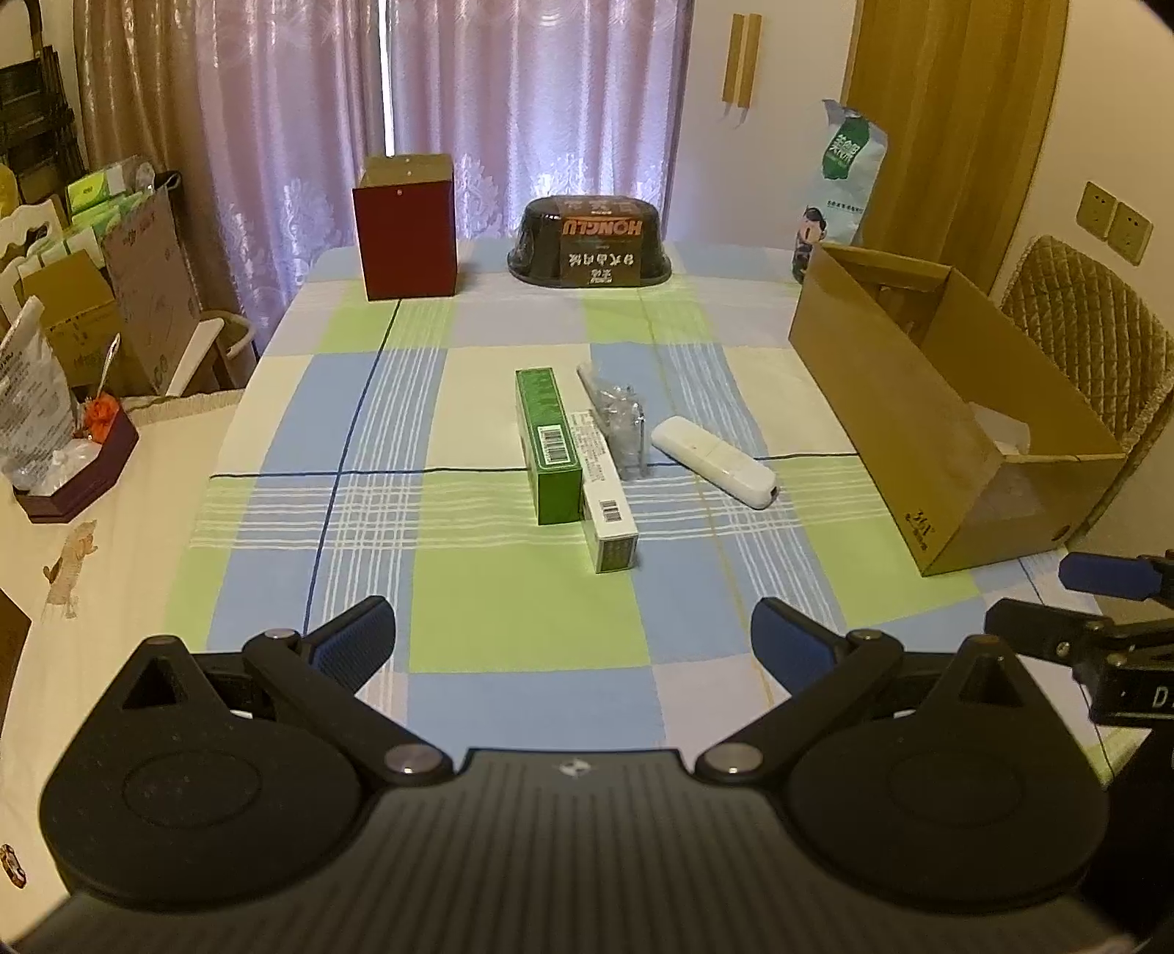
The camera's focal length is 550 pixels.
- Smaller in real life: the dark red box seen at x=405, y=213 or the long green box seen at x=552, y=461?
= long green box
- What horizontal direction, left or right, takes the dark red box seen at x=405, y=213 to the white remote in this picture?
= right
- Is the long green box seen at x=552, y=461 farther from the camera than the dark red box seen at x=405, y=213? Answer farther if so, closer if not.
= closer
